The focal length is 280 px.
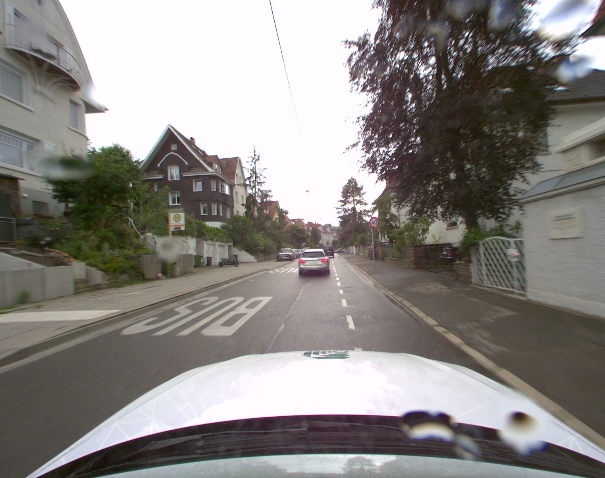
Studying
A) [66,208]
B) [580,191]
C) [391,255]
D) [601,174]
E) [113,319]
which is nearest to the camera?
[601,174]

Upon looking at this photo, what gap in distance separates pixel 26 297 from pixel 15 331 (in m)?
4.47

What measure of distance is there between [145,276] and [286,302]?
8.99m

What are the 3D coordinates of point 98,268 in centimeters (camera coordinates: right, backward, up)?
(-800, -1170, -117)

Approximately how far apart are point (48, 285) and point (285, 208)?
205 ft

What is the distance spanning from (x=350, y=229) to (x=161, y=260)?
47629 millimetres

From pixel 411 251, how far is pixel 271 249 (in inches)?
1103

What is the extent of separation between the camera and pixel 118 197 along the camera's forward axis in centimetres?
1440

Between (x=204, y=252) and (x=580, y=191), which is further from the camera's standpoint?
(x=204, y=252)

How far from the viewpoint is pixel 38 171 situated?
14.9 meters

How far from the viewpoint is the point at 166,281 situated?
12758 millimetres

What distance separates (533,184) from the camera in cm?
549

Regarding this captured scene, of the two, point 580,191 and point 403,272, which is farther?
point 403,272

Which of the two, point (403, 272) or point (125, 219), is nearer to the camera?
point (403, 272)

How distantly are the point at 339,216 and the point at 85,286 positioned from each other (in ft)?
176

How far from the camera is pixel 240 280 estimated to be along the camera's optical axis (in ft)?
42.5

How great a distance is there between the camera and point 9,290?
8204 mm

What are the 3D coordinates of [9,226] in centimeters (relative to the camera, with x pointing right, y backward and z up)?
(-1100, -1146, 46)

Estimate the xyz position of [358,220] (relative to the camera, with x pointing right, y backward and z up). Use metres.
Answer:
(14.03, -67.56, 4.44)

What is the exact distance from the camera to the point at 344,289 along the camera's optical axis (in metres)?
9.53

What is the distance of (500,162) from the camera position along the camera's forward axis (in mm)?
7097

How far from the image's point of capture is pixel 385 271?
1374 cm

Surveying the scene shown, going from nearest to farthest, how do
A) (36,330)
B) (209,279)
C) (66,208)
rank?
1. (36,330)
2. (209,279)
3. (66,208)
